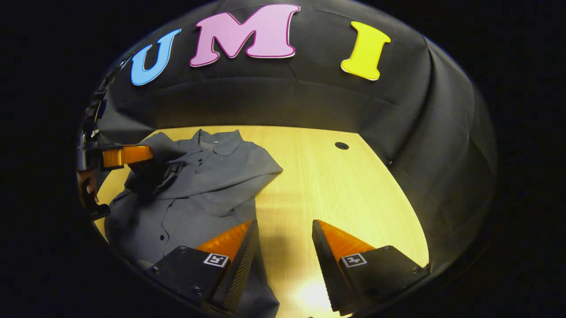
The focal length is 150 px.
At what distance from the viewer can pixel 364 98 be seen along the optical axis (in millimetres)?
439

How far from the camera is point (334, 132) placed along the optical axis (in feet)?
1.93

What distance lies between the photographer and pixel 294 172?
0.36m

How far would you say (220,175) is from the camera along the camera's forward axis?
0.31m

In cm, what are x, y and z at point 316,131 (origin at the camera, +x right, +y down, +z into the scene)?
(13.9, -15.1, 57.7)

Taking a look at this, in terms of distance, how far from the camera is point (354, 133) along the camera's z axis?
600 millimetres

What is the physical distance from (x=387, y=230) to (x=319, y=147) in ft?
1.18

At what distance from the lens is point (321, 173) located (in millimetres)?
365

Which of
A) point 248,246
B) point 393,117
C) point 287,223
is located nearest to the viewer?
point 248,246

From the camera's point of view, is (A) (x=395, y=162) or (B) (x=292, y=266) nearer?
(B) (x=292, y=266)

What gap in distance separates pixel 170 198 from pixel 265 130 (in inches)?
17.41

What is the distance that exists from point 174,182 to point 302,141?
16.95 inches

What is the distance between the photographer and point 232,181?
28.6 cm

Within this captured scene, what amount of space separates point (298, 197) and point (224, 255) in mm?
235

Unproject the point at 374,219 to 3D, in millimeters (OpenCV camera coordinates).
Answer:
(199, 141, 241)

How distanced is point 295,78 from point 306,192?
0.41m

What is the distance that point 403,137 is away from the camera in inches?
19.03

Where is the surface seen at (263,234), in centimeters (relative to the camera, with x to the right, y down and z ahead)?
(-3.6, 14.3, 21.8)

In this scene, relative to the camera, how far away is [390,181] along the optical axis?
1.132ft

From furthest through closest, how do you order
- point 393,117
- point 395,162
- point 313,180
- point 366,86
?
point 395,162 > point 393,117 > point 366,86 > point 313,180

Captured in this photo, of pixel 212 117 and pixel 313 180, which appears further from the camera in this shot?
pixel 212 117

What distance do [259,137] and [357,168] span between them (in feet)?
1.17

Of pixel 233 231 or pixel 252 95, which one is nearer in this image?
pixel 233 231
